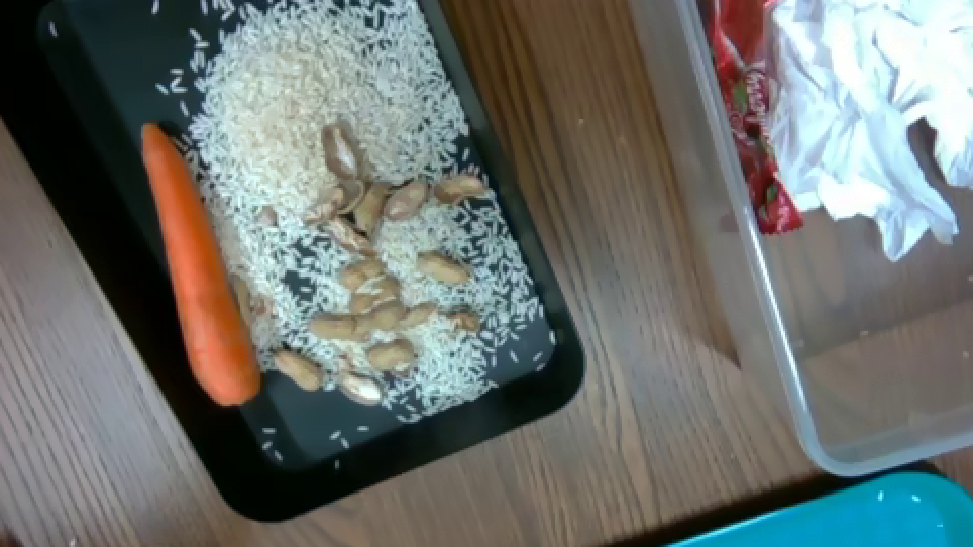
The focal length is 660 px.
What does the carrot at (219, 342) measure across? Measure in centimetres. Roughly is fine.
About 2 cm
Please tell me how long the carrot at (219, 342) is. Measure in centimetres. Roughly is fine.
About 13 cm
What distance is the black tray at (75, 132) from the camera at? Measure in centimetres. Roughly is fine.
About 30 cm
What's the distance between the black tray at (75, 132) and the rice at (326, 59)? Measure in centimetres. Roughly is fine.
About 12 cm
